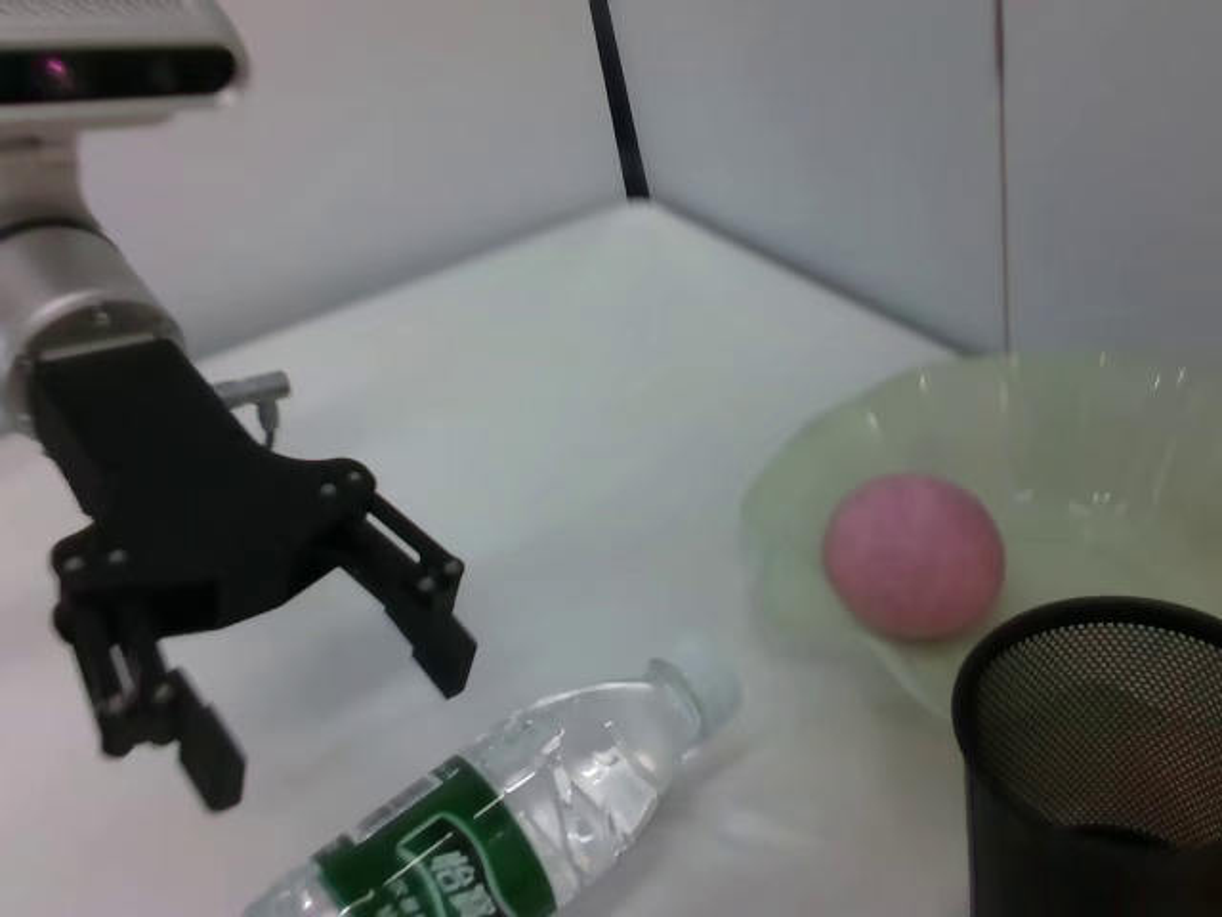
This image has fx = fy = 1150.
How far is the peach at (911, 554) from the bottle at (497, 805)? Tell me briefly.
The distance from the peach at (911, 554) to the bottle at (497, 805) is 17.3 centimetres.

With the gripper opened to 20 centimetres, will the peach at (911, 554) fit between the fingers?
Yes

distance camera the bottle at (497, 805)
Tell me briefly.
The bottle at (497, 805) lies at roughly 35.7 centimetres from the camera.

